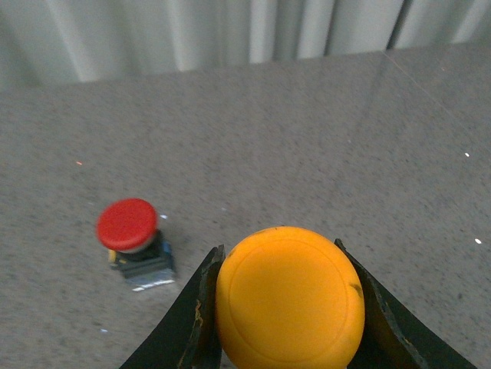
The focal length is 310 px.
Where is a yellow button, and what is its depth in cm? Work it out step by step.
Pixel: (290, 307)
Endpoints: (216, 297), (362, 297)
Size in the image = 362 - 216 = 146 px
Actual size: about 3.5 cm
Distance = focal length * actual size / size in the image = 310 * 3.5 / 146 = 7.4 cm
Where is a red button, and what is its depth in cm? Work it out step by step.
Pixel: (126, 224)
Endpoints: (97, 224), (156, 224)
Size in the image = 156 - 97 = 59 px
Actual size: about 3.7 cm
Distance = focal length * actual size / size in the image = 310 * 3.7 / 59 = 19.4 cm
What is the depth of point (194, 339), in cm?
6.1
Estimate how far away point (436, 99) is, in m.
0.432
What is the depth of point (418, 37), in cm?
52.5
